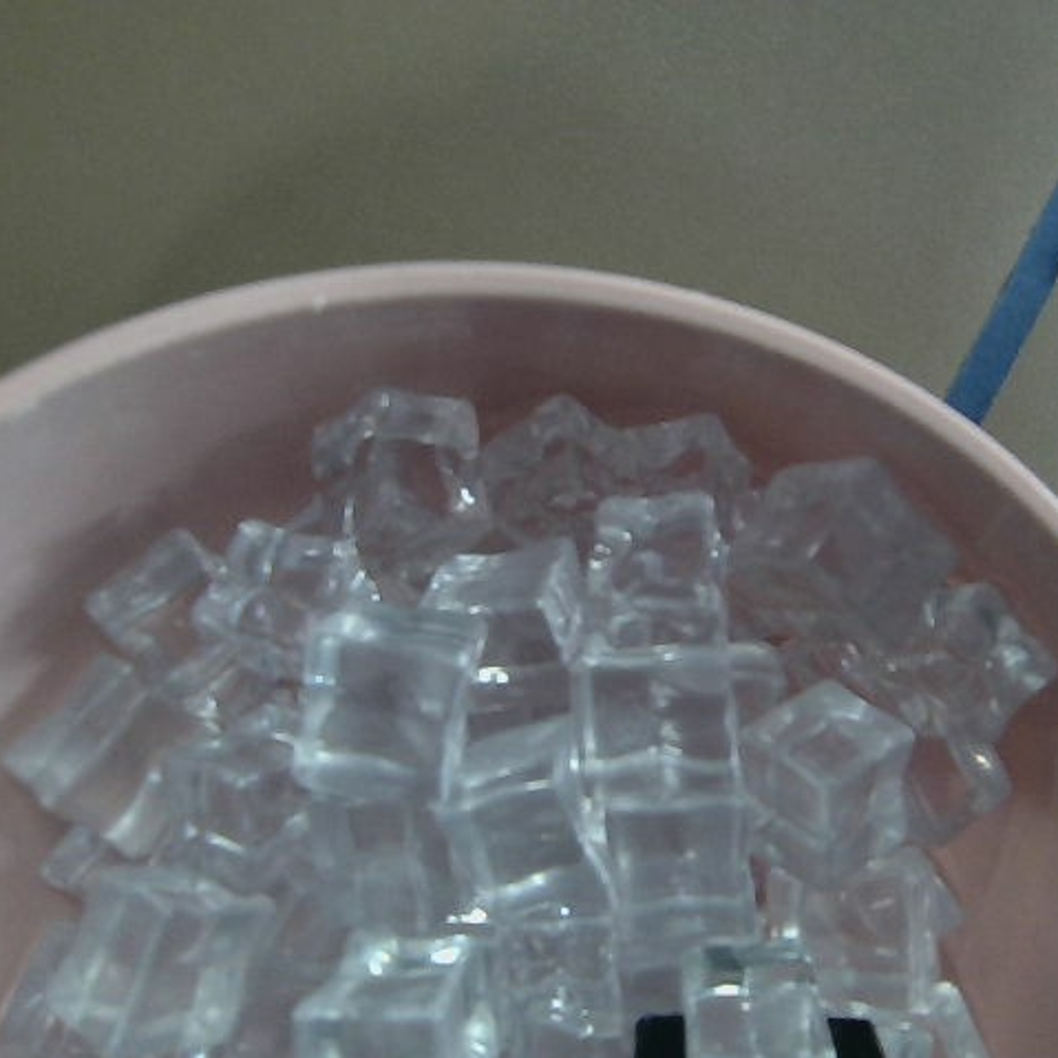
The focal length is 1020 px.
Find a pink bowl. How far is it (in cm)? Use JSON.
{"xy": [171, 418], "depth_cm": 13.1}
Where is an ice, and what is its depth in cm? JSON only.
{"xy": [749, 995], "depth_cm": 14.4}
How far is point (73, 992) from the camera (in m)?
0.157
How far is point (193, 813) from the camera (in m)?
0.168
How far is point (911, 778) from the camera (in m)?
0.170
